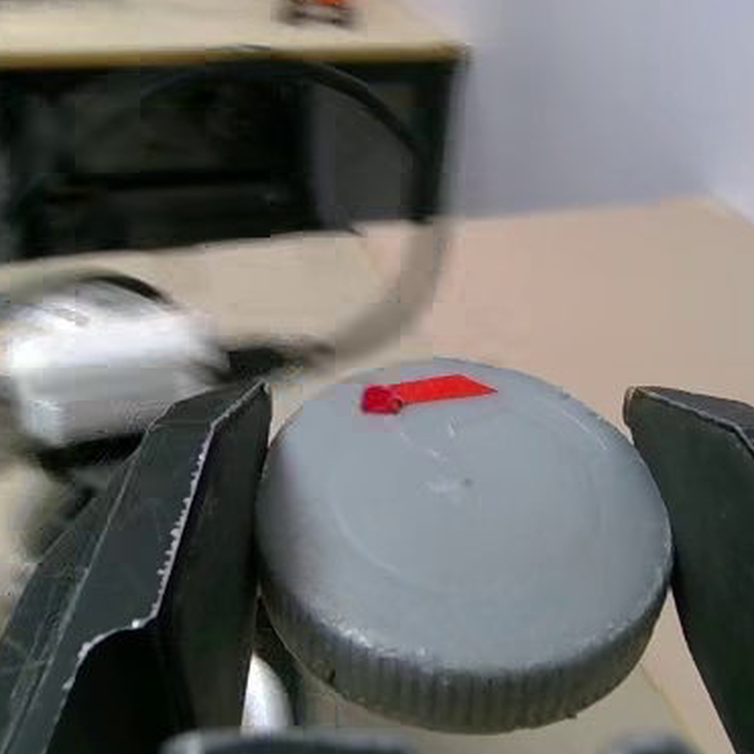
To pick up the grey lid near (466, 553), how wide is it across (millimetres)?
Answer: Probably around 43 mm.
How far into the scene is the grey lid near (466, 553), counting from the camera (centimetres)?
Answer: That's 8.1 cm.
